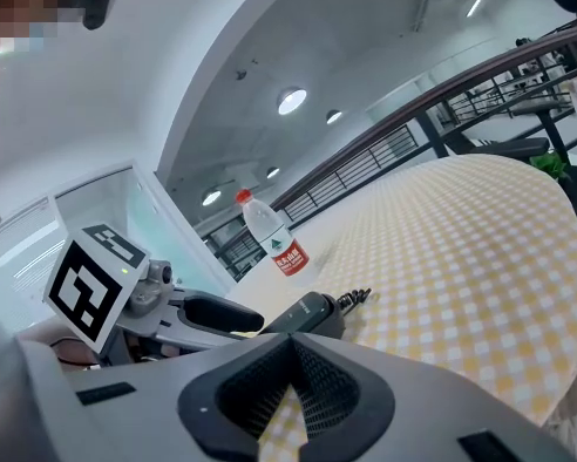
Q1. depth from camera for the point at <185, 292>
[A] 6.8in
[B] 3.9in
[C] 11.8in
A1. A

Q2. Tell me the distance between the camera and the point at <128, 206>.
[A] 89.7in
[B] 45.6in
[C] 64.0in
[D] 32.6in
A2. C

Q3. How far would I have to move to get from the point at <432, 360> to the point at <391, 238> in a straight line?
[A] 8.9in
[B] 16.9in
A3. A

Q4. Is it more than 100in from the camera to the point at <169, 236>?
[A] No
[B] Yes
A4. A

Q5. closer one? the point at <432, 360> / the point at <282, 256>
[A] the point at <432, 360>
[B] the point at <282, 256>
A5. A

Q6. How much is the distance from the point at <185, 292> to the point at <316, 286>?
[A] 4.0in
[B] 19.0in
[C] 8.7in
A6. C

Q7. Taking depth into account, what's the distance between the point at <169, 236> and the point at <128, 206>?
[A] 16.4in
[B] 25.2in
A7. B

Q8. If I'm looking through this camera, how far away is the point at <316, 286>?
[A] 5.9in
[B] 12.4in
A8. B

